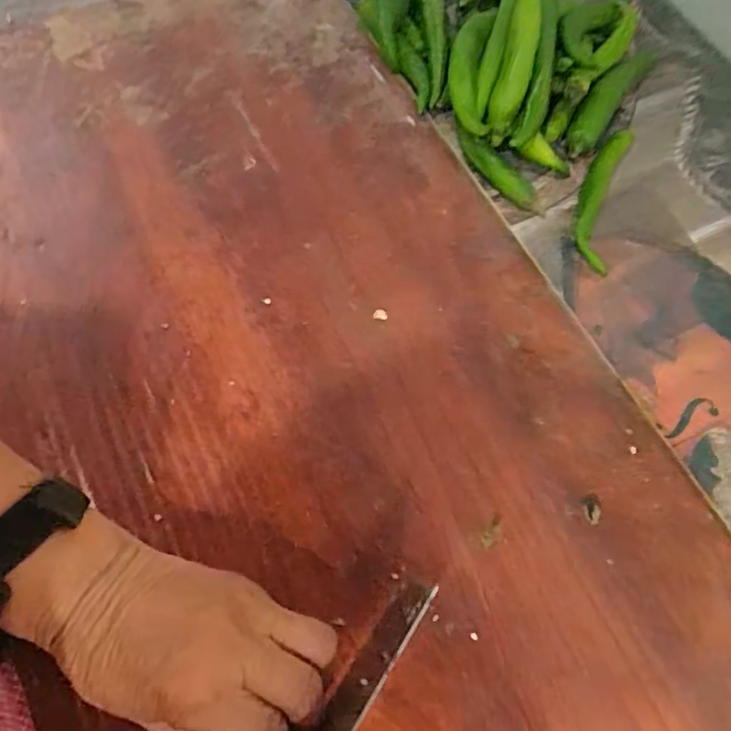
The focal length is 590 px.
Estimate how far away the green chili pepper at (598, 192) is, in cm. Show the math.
Endpoints: (622, 129), (594, 271)
Real size ≈ 11.0 cm
Size in pixels = √((622 - 594)² + (271 - 129)²) = 145 px
Distance = focal length × real size / size in pixels = 590 × 11.0 / 145 = 44.8 cm
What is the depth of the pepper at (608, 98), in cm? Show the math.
Endpoints: (641, 51), (568, 155)
Real size ≈ 10.5 cm
Size in pixels = √((641 - 568)² + (155 - 51)²) = 127 px
Distance = focal length × real size / size in pixels = 590 × 10.5 / 127 = 48.8 cm
